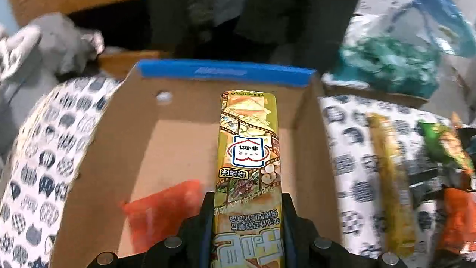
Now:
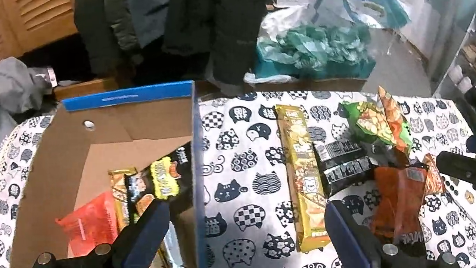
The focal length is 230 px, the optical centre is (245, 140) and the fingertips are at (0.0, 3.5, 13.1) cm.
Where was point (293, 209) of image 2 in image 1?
[385, 219]
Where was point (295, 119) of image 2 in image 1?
[389, 130]
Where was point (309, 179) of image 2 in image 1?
[402, 192]
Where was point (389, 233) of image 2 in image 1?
[456, 250]
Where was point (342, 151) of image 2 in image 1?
[424, 168]
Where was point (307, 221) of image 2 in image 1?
[400, 231]
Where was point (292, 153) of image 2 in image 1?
[390, 164]
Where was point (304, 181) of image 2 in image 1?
[399, 193]
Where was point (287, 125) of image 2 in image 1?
[382, 135]
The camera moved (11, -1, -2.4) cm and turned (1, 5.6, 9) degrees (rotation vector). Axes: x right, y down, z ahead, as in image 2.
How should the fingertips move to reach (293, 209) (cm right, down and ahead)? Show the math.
In image 1: (385, 219)
Lens distortion: too large to triangulate
Estimated depth ≈ 29.4 cm
Right of the camera ≈ 6.5 cm
Down from the camera ≈ 9.3 cm
From the fingertips = (right, down, depth) − fingertips = (6.5, 9.3, 29.4) − (0.0, 3.5, 13.1) = (6.5, 5.8, 16.3) cm
Would closing now pinch that exact spot? no
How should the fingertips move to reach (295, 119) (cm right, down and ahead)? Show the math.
In image 1: (389, 130)
Lens distortion: too large to triangulate
Estimated depth ≈ 35.3 cm
Right of the camera ≈ 7.9 cm
Down from the camera ≈ -3.3 cm
From the fingertips = (right, down, depth) − fingertips = (7.9, -3.3, 35.3) − (0.0, 3.5, 13.1) = (7.9, -6.8, 22.2) cm
Would closing now pinch that exact spot? no
